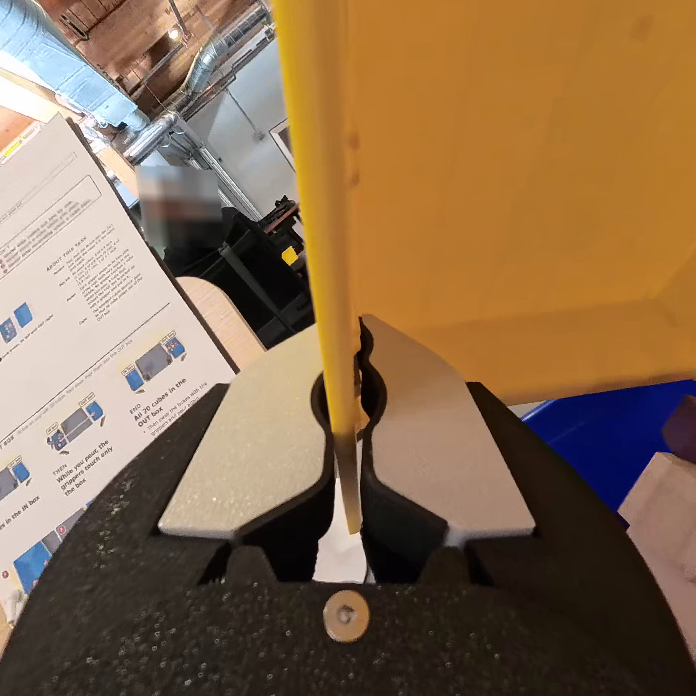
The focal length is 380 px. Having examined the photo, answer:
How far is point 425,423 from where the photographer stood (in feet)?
0.272

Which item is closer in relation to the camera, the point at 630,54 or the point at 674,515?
the point at 630,54

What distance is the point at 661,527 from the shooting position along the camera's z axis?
177 millimetres

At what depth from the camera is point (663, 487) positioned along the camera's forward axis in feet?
0.580

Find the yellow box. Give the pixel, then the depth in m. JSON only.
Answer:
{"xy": [564, 115], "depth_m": 0.132}

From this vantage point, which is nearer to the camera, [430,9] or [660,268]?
[430,9]

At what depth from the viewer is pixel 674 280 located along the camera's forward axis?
20.7cm

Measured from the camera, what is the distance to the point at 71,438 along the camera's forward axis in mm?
332

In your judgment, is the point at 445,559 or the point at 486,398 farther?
the point at 486,398

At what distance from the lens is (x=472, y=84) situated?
4.79 inches

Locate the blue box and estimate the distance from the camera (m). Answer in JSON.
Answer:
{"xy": [589, 432], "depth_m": 0.238}

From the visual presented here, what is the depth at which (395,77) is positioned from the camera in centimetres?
11.8

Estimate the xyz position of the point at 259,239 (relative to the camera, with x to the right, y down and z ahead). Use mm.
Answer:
(-320, -389, 1403)

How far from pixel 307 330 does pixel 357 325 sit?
0.61 inches

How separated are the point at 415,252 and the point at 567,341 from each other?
4.02 inches

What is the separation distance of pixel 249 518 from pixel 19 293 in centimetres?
42.1

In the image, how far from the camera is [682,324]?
0.209 m

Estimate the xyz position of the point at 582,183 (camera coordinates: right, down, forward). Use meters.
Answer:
(0.094, -0.065, 0.153)

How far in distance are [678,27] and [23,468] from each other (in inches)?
19.13

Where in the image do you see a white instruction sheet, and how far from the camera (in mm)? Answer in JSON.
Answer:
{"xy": [34, 338], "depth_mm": 350}
